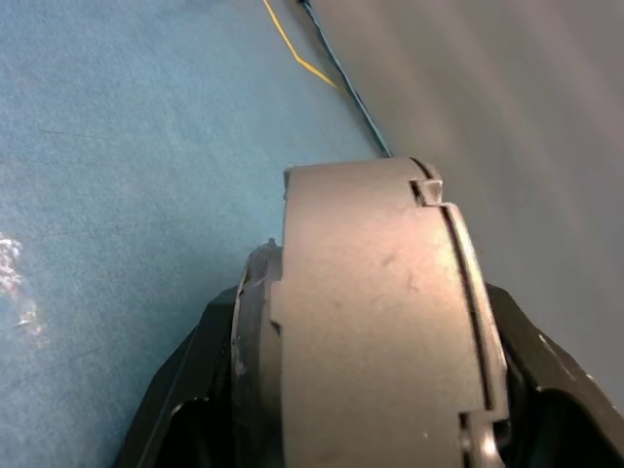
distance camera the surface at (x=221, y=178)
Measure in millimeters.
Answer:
161mm.
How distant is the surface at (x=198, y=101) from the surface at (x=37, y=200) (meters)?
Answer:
0.102m.
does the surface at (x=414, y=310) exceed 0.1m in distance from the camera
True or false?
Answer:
False.
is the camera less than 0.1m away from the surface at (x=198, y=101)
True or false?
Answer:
False.
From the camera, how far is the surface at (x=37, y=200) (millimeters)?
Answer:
91mm.
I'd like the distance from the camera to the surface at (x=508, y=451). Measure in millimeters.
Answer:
66mm.
